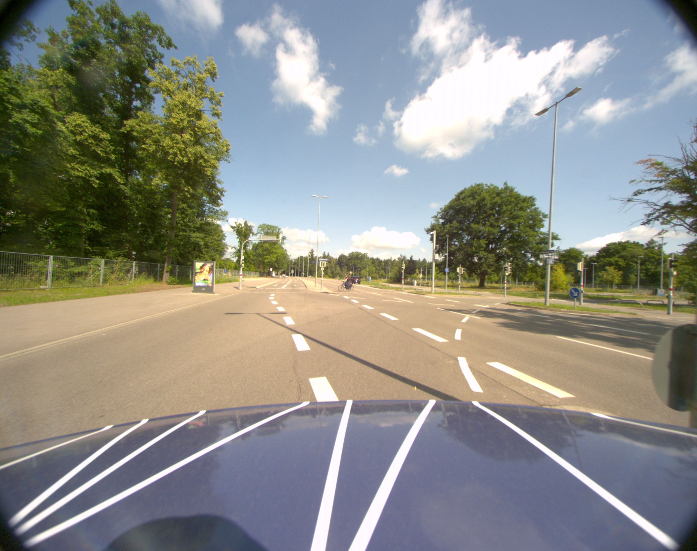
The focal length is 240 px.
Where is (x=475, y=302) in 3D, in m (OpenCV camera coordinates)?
(9.47, 1.78, 18.46)

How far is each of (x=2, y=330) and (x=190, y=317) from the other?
428 centimetres

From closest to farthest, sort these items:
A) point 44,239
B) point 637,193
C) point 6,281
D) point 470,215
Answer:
point 6,281 → point 44,239 → point 637,193 → point 470,215

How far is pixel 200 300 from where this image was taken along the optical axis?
15.0 m

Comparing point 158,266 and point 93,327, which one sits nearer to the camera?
point 93,327

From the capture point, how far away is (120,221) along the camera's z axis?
2259 centimetres

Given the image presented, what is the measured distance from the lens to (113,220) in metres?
19.2

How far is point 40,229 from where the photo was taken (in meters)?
16.2

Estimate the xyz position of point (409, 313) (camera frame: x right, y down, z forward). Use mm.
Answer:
(2809, 1657, 11584)

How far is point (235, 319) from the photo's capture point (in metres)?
9.22

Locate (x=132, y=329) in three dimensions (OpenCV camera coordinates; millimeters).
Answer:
(-6493, 1534, 7301)

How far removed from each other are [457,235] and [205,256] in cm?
4223

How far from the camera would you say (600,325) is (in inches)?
372

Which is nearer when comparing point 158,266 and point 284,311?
point 284,311

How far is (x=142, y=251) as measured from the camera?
27.3 meters

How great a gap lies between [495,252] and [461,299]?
31634 mm

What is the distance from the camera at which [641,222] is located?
23.4 metres

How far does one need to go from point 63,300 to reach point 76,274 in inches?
260

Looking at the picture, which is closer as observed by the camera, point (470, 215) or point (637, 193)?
point (637, 193)

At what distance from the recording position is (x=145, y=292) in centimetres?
1688

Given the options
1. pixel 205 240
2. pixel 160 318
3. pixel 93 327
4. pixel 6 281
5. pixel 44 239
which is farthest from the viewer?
pixel 205 240

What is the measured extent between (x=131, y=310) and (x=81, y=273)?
41.1 feet

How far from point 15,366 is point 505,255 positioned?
175ft
